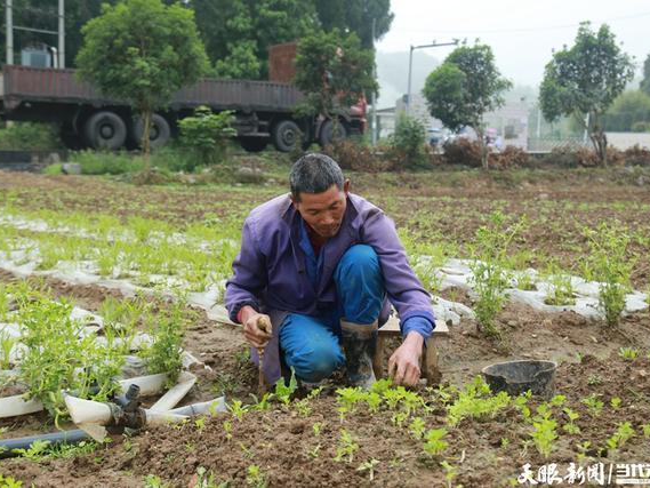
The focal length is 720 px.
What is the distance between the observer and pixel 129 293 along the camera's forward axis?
14.5ft

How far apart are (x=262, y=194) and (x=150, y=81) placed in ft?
12.0

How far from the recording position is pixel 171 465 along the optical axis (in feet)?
7.16

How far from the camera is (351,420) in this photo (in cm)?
226

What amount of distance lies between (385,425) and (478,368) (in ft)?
5.01

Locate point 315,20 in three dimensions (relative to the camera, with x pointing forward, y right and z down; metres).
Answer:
(31.91, -0.40, -9.91)

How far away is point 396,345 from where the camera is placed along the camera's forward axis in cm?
375

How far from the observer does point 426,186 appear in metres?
17.6

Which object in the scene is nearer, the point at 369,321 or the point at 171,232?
the point at 369,321

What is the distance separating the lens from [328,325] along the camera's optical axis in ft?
10.3

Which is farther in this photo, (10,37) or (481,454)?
(10,37)

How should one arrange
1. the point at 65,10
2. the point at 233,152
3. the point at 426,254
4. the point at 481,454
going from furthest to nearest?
1. the point at 65,10
2. the point at 233,152
3. the point at 426,254
4. the point at 481,454

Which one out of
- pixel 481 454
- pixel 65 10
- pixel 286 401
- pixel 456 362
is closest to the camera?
pixel 481 454

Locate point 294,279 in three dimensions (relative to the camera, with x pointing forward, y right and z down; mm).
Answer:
(3015, -129, 148)

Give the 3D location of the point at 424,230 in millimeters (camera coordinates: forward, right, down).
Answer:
(7626, 1053, -145)

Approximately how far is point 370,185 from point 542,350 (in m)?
13.1

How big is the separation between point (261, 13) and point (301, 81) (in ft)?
36.0

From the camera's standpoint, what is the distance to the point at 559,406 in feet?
7.90

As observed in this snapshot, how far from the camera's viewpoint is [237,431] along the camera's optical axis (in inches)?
88.1

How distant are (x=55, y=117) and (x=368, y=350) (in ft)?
53.3

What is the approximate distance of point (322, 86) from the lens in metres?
18.8

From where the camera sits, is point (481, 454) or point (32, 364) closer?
point (481, 454)

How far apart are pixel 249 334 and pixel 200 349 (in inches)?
32.8
